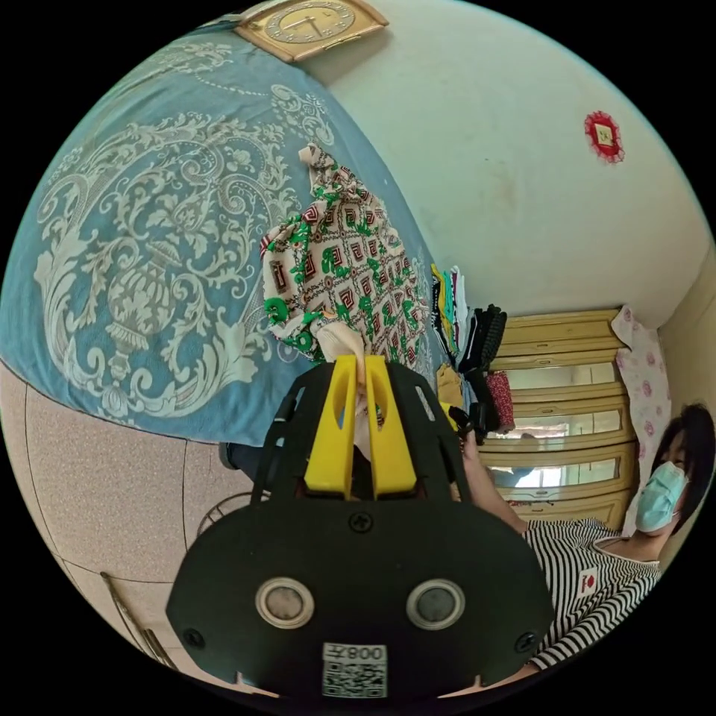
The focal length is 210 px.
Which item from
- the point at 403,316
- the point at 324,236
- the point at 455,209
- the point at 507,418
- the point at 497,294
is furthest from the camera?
the point at 497,294

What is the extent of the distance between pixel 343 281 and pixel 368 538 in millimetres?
451

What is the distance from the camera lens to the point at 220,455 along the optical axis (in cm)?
65.0

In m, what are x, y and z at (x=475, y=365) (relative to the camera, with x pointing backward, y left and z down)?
(-1.423, -0.850, -0.005)

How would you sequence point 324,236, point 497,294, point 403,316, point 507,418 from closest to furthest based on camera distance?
point 324,236 < point 403,316 < point 507,418 < point 497,294

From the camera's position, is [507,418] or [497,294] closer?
[507,418]

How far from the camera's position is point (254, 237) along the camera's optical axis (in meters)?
0.248

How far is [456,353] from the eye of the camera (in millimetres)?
1394

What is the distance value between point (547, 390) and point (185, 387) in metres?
2.268

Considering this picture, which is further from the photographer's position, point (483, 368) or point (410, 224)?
point (483, 368)

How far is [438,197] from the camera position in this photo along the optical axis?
843 millimetres

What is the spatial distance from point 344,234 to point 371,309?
0.649ft

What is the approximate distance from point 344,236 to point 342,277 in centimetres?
11.7

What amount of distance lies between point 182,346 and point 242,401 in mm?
96

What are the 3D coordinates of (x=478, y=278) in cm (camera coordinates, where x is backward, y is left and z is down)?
(-138.2, -90.1, -66.9)

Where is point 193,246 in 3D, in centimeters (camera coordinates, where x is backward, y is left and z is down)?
(-17.5, 19.8, -14.0)

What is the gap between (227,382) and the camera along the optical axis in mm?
212

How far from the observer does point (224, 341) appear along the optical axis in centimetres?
21.4

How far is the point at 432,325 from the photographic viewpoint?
1095 millimetres

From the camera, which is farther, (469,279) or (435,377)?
(469,279)

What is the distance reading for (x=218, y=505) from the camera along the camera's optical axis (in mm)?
613

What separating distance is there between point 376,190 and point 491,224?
0.802 m

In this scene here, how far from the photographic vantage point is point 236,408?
221 mm
